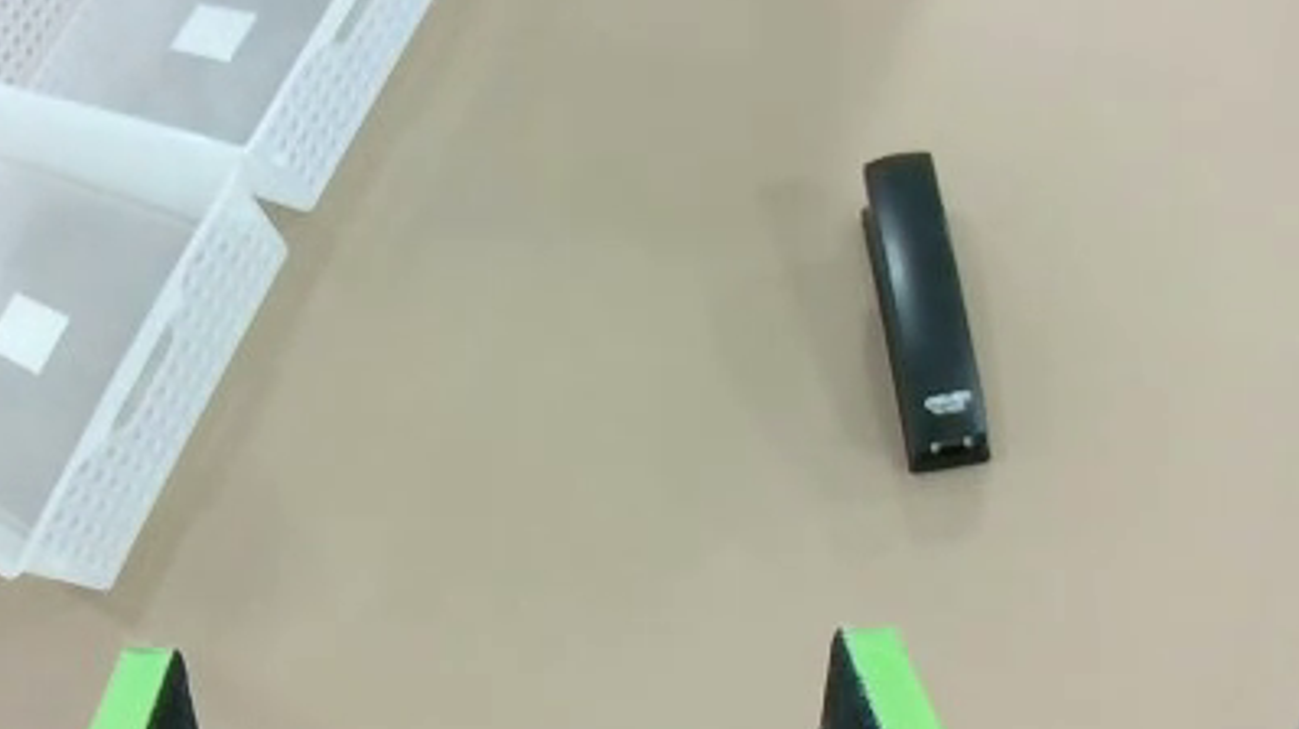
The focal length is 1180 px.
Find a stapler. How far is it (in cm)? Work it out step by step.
Position in the image: (922, 314)
Edge pixels: (893, 154), (953, 467)
Size in pixels = sqrt((953 - 893)**2 + (467 - 154)**2) = 319 px
True size ~ 12.2 cm
Distance from the camera = focal length * true size / size in pixels = 1180 * 12.2 / 319 = 45.1 cm
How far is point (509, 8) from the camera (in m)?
0.61
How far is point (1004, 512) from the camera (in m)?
0.42
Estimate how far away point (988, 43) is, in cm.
50.6
